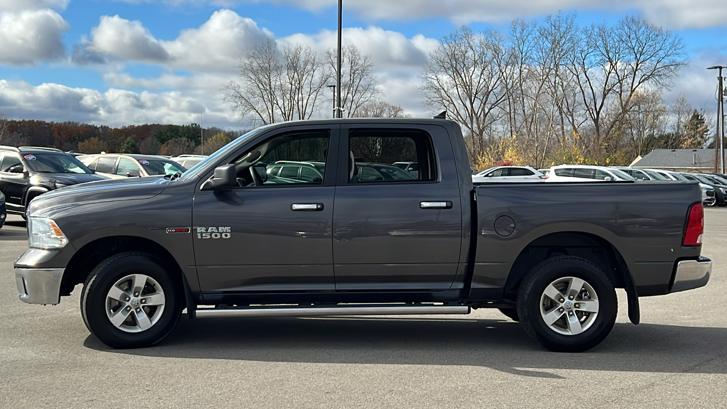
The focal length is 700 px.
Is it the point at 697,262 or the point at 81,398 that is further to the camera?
the point at 697,262

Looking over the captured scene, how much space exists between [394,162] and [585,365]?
2.33 m

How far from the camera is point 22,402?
449 cm

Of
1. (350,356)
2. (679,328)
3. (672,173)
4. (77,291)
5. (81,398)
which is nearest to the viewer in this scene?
(81,398)

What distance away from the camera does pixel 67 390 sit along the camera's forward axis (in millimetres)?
4742

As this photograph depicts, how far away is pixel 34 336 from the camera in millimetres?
6282

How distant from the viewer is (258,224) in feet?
19.0

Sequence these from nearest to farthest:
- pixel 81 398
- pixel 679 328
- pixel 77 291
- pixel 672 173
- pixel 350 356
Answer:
pixel 81 398
pixel 350 356
pixel 679 328
pixel 77 291
pixel 672 173

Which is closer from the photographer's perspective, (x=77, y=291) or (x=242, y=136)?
(x=242, y=136)

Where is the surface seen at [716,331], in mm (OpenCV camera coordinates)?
(3539, 1271, 7017)

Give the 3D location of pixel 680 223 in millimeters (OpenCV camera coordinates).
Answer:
(2715, 164, 5979)

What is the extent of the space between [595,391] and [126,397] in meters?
3.25

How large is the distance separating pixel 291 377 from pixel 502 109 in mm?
57206

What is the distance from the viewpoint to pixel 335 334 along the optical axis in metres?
6.64

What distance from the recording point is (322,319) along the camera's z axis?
7.28 metres

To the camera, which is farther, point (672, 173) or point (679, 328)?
point (672, 173)

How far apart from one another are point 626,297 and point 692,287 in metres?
3.12

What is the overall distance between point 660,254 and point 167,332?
4267 millimetres

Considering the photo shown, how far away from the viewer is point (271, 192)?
5.88m

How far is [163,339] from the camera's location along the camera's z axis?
592cm

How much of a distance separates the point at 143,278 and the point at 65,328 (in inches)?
54.4

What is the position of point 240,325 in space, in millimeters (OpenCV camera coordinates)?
(-1232, 1214, 6946)

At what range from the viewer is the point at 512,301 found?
619cm
